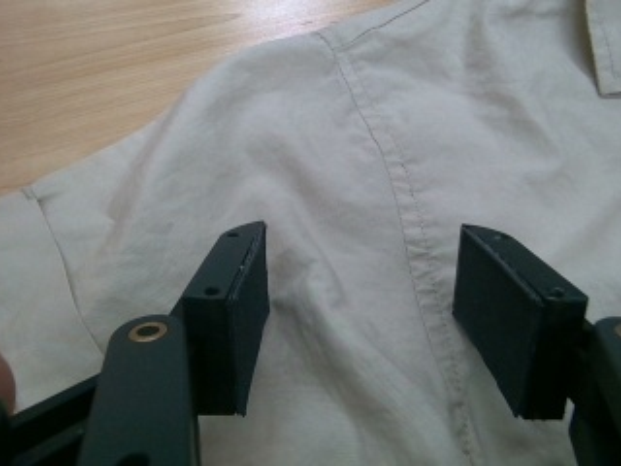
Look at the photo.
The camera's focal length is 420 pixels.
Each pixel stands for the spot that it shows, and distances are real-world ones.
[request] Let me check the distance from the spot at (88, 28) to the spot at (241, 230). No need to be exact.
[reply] Around 134mm.
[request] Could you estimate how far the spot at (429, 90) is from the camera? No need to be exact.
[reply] About 151mm from the camera.
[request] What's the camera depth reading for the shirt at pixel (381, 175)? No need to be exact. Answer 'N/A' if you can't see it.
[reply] Around 131mm.
